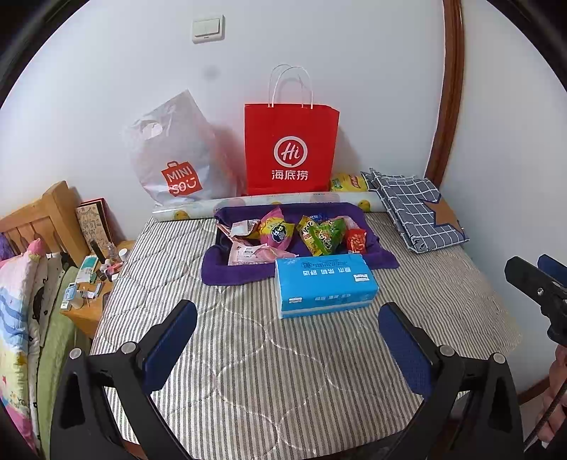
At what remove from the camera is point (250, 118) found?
1.473 feet

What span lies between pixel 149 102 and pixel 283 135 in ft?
1.404

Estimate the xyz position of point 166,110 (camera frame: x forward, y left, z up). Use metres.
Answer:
(0.338, 0.253, 0.271)

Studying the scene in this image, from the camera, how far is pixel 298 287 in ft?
1.028

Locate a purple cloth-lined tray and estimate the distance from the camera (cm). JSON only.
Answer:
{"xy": [227, 272], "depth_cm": 36.6}

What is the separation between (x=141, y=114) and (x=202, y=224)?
1.349ft

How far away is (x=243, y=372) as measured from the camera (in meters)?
0.258

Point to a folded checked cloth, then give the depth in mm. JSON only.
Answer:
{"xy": [414, 213], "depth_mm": 544}

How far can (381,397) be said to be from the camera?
0.746 feet

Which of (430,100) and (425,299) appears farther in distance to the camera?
(430,100)

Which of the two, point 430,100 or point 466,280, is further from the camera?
point 430,100

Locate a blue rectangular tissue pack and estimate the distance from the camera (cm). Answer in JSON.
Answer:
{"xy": [324, 284], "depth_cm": 31.7}

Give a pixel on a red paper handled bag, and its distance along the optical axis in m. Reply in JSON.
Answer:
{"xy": [291, 148], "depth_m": 0.512}

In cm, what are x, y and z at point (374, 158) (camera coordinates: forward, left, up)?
(67.3, -29.5, 28.5)

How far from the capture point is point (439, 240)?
47.2 cm

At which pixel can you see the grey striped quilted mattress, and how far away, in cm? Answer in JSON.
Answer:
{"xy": [284, 371], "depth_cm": 26.4}

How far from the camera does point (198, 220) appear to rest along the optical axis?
537 mm

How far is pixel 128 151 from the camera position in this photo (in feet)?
1.331

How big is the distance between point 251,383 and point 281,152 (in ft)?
1.635

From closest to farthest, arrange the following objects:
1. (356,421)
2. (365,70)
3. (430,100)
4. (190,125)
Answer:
(356,421) < (190,125) < (365,70) < (430,100)

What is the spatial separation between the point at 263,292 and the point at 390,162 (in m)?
0.638

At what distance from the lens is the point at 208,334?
11.74 inches
